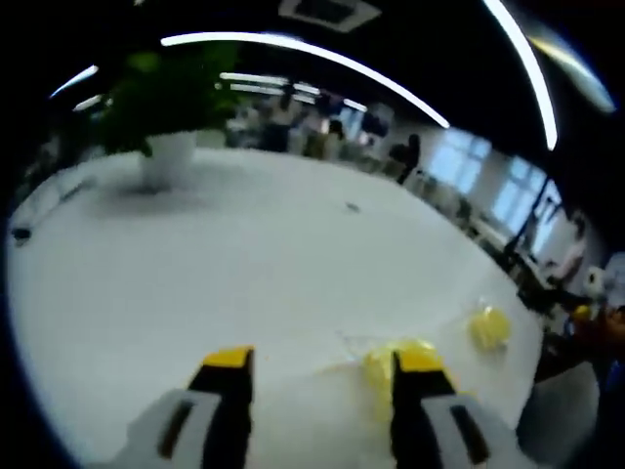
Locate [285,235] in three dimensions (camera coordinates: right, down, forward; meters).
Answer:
(-0.058, -0.029, 0.314)

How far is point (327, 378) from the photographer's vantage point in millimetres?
156

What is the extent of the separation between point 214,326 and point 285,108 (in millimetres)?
2714

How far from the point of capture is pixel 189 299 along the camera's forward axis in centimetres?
17.0

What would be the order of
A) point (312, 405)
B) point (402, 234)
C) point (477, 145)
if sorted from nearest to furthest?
point (312, 405) → point (402, 234) → point (477, 145)

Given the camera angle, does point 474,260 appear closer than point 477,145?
Yes

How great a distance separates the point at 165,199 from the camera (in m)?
0.291

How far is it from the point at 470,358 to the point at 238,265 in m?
0.345

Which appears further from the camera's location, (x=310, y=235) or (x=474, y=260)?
(x=474, y=260)

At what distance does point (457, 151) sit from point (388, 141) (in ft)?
7.413

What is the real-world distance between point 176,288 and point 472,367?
1.261 ft

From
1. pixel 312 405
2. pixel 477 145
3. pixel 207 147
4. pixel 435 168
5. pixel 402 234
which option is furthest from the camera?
pixel 435 168

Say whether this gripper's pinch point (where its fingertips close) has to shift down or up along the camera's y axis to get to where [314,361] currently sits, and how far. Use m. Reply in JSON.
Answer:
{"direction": "down", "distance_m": 0.045}

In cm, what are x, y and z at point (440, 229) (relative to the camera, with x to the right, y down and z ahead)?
(45.3, -9.9, 68.8)

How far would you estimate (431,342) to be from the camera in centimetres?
22.2

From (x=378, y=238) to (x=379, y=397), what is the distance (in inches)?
12.46

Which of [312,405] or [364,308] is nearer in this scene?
[312,405]

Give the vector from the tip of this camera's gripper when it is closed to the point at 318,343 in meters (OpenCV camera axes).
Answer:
(-0.001, 0.035, 0.060)

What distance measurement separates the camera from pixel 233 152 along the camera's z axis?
2.232 ft

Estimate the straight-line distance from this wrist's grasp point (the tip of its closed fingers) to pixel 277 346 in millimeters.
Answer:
66

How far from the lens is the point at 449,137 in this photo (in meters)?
3.706

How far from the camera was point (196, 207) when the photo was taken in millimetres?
301

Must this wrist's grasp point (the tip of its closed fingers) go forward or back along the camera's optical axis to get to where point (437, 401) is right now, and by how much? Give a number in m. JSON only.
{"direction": "back", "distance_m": 0.071}

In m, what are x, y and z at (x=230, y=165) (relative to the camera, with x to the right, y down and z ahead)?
(-0.280, -0.271, 0.534)

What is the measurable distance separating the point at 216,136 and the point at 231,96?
8.079 ft

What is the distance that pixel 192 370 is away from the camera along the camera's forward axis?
4.69 inches

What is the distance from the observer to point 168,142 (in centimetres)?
25.7
